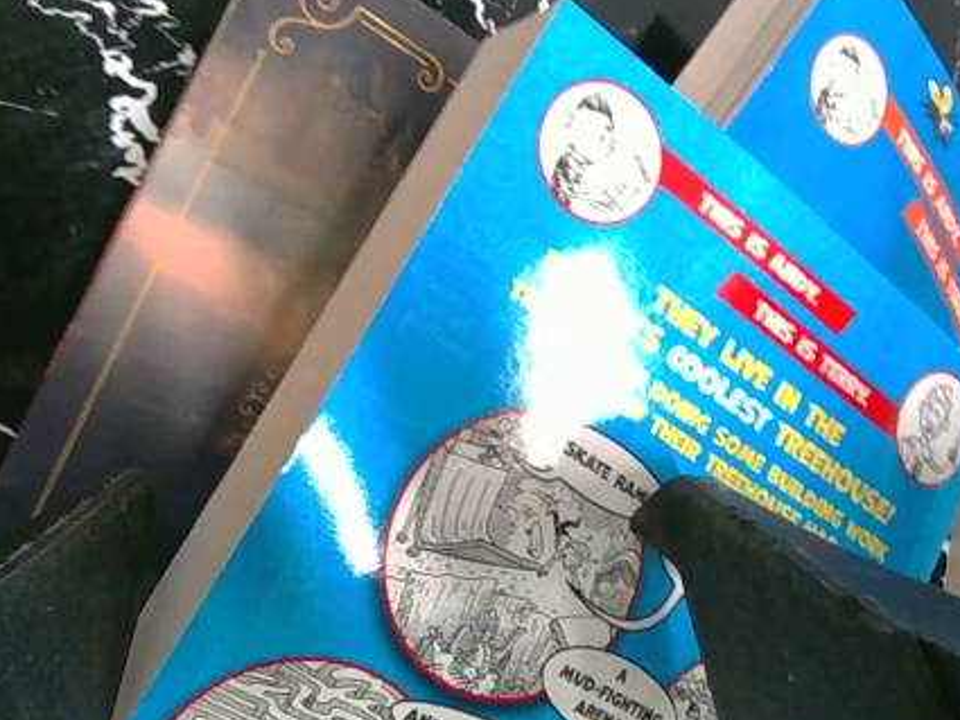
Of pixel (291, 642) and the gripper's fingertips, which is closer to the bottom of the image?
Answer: Pixel (291, 642)
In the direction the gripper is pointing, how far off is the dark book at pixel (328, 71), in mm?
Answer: ~69mm
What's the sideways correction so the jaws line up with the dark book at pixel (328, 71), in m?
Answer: Left: 0.017m
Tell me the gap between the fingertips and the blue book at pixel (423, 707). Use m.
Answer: ~0.033m
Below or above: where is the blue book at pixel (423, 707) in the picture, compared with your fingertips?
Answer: Below
